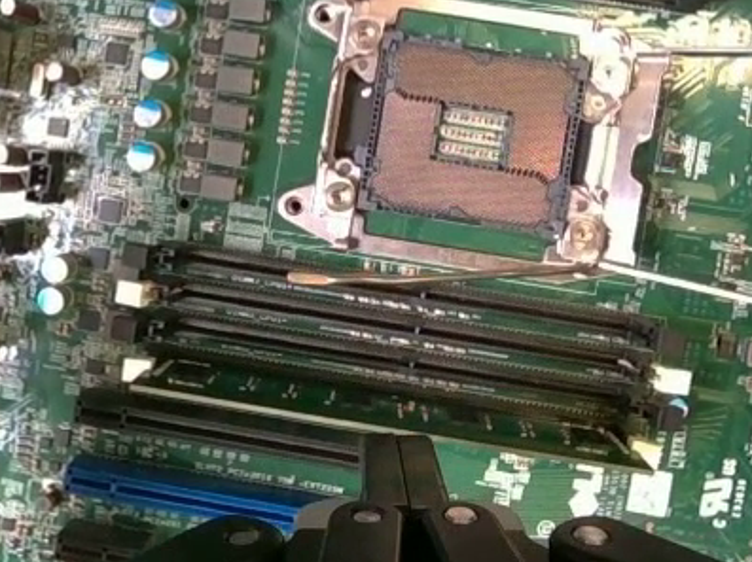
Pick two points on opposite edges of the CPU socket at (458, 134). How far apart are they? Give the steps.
True size ≈ 8.5 cm
Endpoints: (325, 113), (629, 161)
Apparent size = sqrt((629 - 325)^2 + (161 - 113)^2) = 308 px
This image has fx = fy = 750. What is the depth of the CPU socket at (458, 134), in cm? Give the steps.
Distance from the camera = focal length * true size / apparent size = 750 * 8.5 / 308 = 20.7 cm
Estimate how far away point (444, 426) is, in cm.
20.6
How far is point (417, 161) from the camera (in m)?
0.215
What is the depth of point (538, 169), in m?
0.212
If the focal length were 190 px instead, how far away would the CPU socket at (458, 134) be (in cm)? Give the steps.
Distance from the camera = focal length * true size / apparent size = 190 * 8.5 / 308 = 5.2 cm
